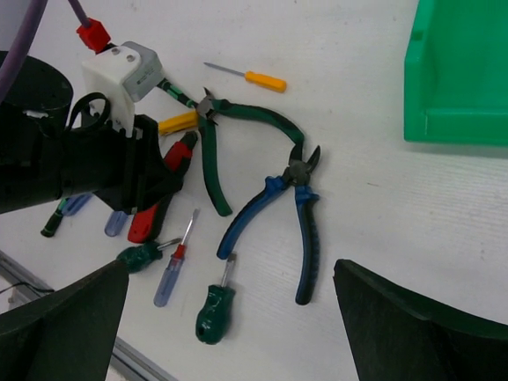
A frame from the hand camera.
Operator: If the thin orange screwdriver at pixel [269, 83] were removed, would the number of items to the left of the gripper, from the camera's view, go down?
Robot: no
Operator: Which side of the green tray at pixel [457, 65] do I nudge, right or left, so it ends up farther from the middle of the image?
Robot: left
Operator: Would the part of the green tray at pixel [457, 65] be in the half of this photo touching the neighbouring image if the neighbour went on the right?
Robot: yes
